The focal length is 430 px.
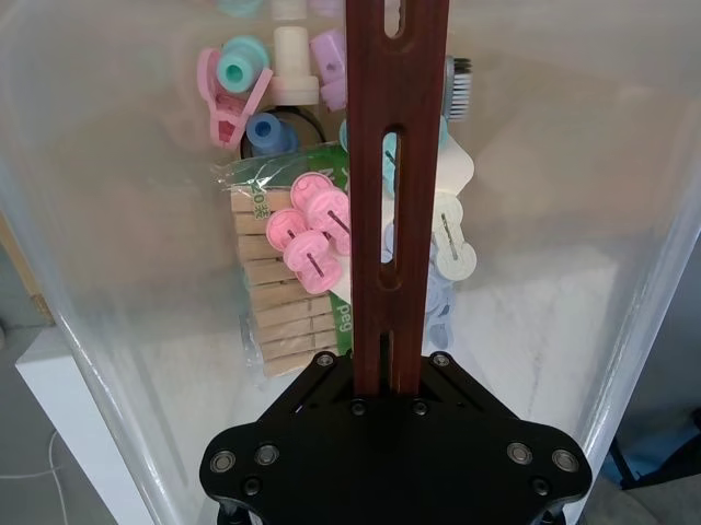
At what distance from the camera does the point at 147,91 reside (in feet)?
0.866

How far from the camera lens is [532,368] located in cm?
42.2

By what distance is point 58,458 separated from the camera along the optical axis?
40.22 inches

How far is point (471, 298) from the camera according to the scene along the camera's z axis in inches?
15.10

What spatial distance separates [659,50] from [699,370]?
146.6 centimetres

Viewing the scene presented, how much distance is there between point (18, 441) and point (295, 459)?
1.232 metres

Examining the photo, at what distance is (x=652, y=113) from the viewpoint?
33.2cm

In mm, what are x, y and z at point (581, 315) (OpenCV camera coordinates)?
(217, 49, 398)

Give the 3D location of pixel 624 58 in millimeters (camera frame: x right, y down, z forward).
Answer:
(201, -148, 309)

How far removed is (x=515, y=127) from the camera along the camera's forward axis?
0.324 metres

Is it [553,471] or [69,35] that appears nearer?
[553,471]

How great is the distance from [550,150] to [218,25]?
25.5cm

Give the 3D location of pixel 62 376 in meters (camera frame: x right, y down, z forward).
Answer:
(-0.227, 0.091, 0.338)

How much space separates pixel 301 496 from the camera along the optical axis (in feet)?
0.321

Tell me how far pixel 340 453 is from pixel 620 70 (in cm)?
34.4

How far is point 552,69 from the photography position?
30.6 cm

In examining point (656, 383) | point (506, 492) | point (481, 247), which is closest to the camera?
point (506, 492)

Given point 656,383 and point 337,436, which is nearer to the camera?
point 337,436

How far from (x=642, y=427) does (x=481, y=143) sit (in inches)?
62.45

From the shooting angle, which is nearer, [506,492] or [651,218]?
[506,492]

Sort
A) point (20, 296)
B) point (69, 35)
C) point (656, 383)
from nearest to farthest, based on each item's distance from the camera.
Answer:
point (69, 35) → point (20, 296) → point (656, 383)

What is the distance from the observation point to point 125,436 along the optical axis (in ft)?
1.171

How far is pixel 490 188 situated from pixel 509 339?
5.90 inches
